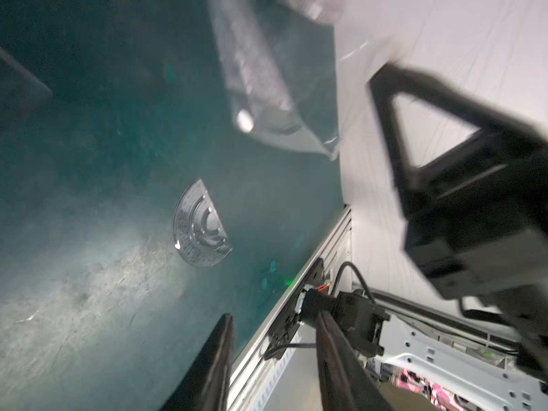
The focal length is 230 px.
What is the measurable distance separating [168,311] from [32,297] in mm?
104

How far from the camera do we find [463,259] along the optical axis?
0.110 metres

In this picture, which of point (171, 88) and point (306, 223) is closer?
point (171, 88)

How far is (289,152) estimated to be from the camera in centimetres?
36.3

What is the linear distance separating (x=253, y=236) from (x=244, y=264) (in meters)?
0.037

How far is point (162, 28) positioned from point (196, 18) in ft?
0.131

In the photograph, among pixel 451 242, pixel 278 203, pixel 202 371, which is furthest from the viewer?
pixel 278 203

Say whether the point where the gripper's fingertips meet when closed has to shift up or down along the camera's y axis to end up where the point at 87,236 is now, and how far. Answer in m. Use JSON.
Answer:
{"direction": "up", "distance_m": 0.027}

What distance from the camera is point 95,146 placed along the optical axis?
16.2 centimetres

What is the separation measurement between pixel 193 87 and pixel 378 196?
51.3 cm

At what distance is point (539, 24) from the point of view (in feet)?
1.104

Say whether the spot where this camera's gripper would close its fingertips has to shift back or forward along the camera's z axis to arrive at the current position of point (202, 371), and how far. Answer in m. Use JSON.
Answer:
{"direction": "back", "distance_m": 0.030}

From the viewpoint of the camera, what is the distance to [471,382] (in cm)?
31.1

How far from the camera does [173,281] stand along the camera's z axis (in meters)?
0.228

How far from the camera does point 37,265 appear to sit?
0.481ft

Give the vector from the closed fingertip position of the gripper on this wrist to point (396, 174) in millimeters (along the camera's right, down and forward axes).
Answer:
(71, -65, 37)

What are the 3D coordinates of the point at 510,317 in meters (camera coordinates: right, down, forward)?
(0.119, 0.053, 0.118)

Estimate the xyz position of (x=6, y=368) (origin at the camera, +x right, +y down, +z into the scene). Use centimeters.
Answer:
(-16.3, 9.3, 14.2)

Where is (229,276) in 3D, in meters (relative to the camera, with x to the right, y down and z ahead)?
(-0.056, 0.083, 0.292)

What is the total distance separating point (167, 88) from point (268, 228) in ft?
0.696

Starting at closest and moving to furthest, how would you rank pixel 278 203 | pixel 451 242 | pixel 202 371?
pixel 202 371
pixel 451 242
pixel 278 203

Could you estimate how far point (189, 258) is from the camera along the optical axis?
239mm

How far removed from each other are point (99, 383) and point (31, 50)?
224 millimetres

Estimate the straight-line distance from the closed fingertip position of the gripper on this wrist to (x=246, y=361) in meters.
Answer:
0.300

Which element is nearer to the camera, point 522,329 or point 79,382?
point 522,329

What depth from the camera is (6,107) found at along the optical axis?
0.126m

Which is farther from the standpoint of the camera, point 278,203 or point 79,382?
point 278,203
